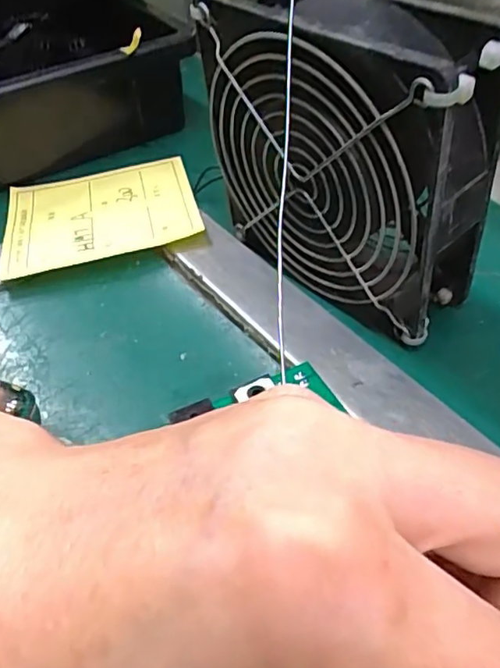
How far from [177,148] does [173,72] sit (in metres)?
0.05

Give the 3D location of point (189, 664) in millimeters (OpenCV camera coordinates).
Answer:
(-8, 46, 84)

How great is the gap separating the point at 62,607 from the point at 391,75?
6.34 inches

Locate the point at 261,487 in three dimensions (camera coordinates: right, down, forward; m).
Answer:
(0.002, 0.022, 0.087)

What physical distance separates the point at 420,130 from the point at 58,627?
160 mm

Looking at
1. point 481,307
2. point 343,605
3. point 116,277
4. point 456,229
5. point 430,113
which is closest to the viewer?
point 343,605

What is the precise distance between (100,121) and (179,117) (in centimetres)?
5.8

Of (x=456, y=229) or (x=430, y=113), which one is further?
(x=456, y=229)

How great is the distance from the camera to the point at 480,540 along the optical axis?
95mm

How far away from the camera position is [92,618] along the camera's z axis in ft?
0.29

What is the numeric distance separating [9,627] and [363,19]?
19.6 centimetres

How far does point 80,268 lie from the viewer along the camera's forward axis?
0.30 m

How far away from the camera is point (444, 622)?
8.3cm

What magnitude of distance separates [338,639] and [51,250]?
0.28 metres

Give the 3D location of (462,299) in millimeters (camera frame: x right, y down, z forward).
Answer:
(94, -15, 258)

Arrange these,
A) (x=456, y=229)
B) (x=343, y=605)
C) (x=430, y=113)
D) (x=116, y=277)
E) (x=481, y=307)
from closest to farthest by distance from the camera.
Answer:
1. (x=343, y=605)
2. (x=430, y=113)
3. (x=456, y=229)
4. (x=481, y=307)
5. (x=116, y=277)

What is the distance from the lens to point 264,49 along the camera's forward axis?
0.684 feet

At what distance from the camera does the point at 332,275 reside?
254 millimetres

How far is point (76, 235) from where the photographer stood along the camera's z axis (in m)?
0.32

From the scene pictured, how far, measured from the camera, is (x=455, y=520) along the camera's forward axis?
0.09 metres

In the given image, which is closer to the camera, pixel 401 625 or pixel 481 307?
pixel 401 625

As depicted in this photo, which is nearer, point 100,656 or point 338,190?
point 100,656

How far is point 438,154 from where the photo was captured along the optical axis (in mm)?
180
